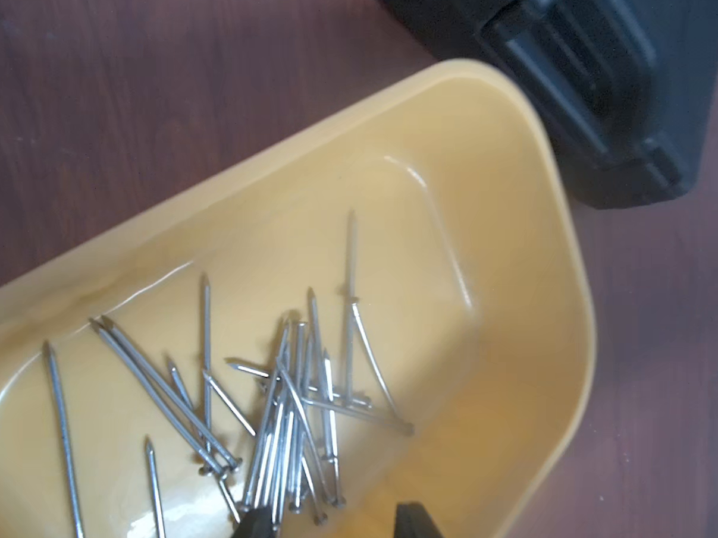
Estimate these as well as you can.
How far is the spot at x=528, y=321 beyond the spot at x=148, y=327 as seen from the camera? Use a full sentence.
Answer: The range offset of the spot at x=528, y=321 beyond the spot at x=148, y=327 is 7.1 centimetres.
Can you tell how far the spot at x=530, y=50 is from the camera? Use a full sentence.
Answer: The spot at x=530, y=50 lies at roughly 20.3 centimetres from the camera.
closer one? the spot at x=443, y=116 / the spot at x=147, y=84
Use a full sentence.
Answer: Of the spot at x=443, y=116 and the spot at x=147, y=84, the one in front from the camera's view is the spot at x=147, y=84.
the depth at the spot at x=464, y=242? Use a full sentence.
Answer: The spot at x=464, y=242 has a depth from the camera of 22.6 centimetres.
